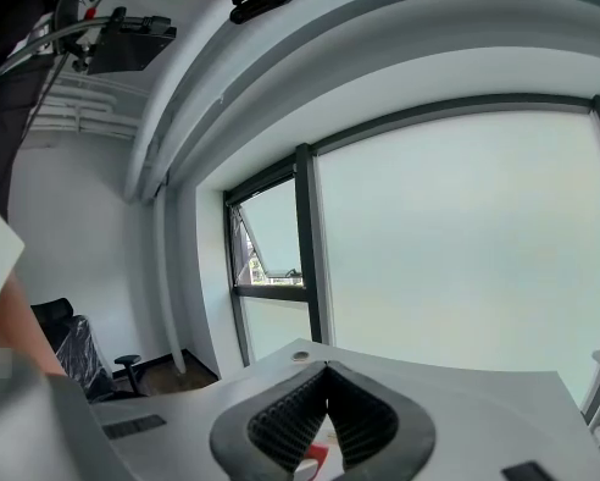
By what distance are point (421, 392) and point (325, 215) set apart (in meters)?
0.92

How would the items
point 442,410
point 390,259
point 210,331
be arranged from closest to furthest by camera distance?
1. point 442,410
2. point 390,259
3. point 210,331

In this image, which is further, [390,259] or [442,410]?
[390,259]

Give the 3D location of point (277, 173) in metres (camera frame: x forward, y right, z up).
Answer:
(1.211, -0.151, 0.437)

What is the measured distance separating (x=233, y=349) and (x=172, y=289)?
100.1 centimetres

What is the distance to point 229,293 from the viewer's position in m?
1.52

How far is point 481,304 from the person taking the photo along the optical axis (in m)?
0.53

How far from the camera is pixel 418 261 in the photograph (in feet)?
2.35

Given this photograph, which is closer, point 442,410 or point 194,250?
point 442,410

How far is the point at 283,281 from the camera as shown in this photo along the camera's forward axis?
1.56 metres

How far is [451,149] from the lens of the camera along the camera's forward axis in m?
0.63

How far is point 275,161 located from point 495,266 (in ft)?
4.40

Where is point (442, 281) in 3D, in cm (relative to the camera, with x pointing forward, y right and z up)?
(64.6, 61.4, -16.1)

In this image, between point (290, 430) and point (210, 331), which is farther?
point (210, 331)

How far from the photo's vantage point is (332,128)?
2.966ft

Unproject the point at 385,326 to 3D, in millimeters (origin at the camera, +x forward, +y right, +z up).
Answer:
(797, 430, -429)

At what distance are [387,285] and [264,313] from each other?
3.241ft

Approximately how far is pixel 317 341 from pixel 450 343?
70.5 cm

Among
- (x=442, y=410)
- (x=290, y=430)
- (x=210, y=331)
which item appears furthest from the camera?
(x=210, y=331)

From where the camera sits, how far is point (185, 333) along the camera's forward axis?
6.075 feet

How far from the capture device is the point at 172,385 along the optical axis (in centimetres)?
141.8

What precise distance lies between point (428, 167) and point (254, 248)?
4.790 ft

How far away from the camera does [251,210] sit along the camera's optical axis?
157.6cm
